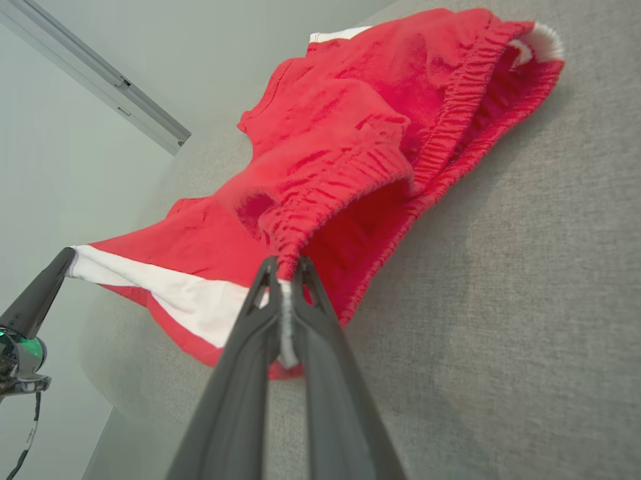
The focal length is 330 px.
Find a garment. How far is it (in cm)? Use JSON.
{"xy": [451, 65], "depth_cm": 15.9}
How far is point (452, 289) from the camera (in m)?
0.148
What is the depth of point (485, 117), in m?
0.161
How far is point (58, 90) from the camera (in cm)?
84.6
